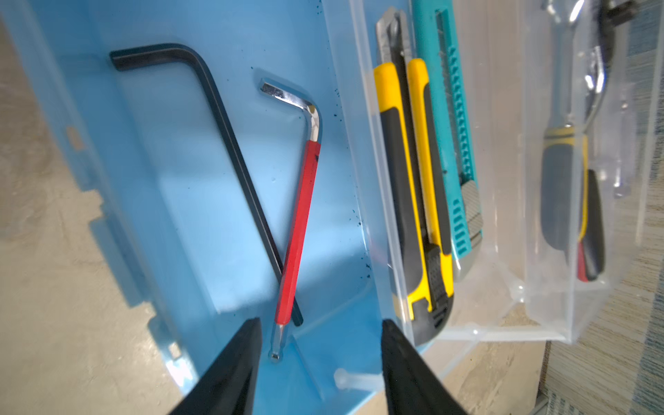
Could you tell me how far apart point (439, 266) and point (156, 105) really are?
The distance is about 18.3 cm.
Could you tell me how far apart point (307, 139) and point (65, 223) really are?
The distance is about 15.1 cm.
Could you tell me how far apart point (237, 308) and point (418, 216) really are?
The distance is about 14.0 cm.
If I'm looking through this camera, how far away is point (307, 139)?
The depth is 17.9 cm.
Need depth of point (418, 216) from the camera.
Point (418, 216) sits about 12.3 cm away.
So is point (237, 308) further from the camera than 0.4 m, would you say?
nope
